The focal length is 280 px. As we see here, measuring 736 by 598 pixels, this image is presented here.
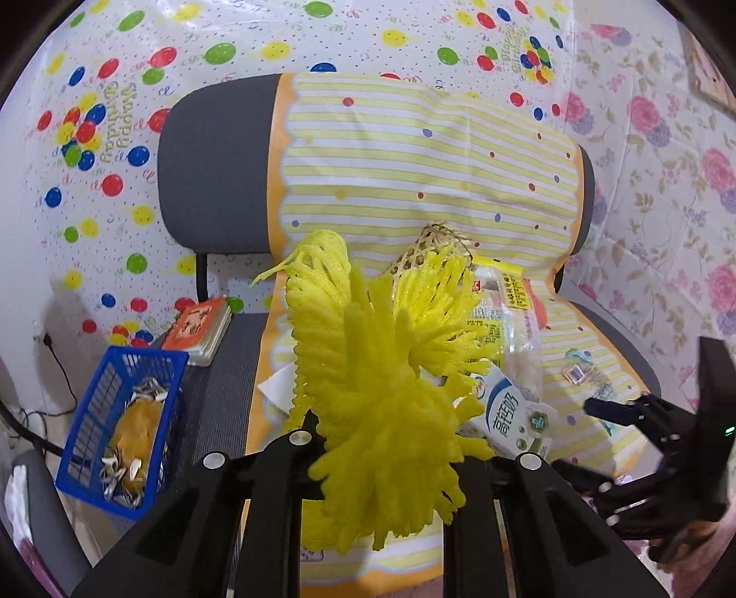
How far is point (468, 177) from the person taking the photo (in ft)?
1.235

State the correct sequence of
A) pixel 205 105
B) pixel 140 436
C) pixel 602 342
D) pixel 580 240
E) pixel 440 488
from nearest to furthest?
pixel 440 488 < pixel 140 436 < pixel 205 105 < pixel 602 342 < pixel 580 240

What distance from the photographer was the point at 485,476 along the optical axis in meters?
0.061

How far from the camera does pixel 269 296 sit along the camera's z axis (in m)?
0.536

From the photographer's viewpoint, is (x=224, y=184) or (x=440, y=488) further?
(x=224, y=184)

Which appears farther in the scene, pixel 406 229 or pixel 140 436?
pixel 406 229

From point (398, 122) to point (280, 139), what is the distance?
161mm

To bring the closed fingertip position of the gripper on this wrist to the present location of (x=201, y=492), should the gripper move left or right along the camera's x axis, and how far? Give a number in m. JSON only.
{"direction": "left", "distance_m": 0.041}

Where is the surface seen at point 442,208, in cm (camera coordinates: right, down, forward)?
(10.5, -15.6, 38.9)

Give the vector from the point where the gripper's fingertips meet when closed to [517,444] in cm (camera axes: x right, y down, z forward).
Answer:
(12.7, 7.7, 7.4)

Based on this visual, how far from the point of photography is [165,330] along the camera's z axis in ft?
1.523

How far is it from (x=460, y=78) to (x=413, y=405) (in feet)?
2.081

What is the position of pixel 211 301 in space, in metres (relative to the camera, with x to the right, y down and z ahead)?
(-0.225, -0.018, 0.358)

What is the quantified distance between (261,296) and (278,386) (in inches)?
11.48

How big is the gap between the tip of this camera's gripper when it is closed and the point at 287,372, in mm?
205

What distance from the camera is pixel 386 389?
72 mm

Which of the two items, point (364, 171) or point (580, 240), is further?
point (580, 240)

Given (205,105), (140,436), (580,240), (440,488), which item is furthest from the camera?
(580,240)

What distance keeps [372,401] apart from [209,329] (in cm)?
31.3

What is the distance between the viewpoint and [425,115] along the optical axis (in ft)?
1.075

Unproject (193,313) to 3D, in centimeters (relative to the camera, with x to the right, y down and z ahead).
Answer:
(-24.8, -0.2, 34.4)

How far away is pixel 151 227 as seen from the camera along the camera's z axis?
14.18 inches

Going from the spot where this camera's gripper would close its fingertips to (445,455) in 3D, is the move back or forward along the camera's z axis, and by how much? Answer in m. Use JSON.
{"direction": "back", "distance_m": 0.066}

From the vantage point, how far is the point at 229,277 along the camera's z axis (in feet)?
1.608

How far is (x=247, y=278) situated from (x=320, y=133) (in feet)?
0.994

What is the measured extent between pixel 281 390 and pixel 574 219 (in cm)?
60.2

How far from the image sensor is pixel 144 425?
0.189m
